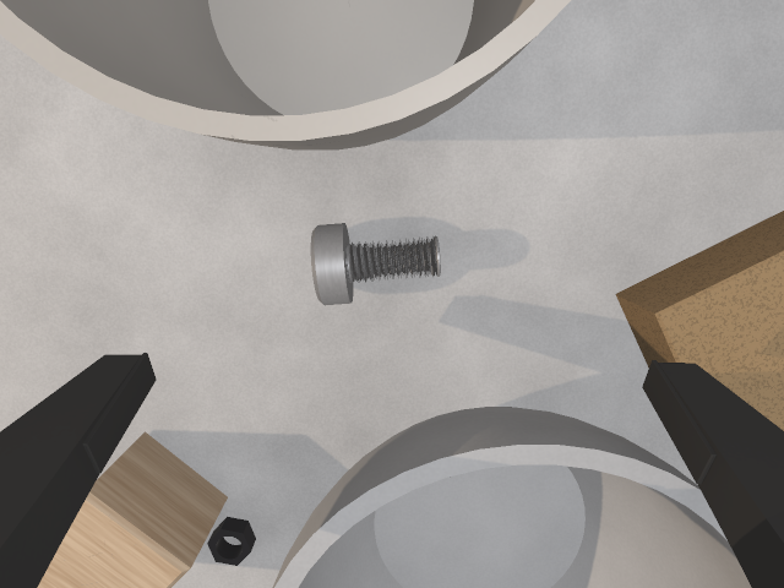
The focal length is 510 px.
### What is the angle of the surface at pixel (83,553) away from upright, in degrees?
90 deg.

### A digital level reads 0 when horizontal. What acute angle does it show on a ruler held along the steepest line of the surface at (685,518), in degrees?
76 deg.

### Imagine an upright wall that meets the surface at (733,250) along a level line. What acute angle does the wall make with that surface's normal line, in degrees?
90 deg.

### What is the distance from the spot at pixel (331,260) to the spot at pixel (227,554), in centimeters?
11.2 centimeters.

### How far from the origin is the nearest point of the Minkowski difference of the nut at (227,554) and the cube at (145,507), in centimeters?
0.5 centimeters.

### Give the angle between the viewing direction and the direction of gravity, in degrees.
12 deg.

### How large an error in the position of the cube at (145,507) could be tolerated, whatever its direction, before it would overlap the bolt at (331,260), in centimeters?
7.5 centimeters.

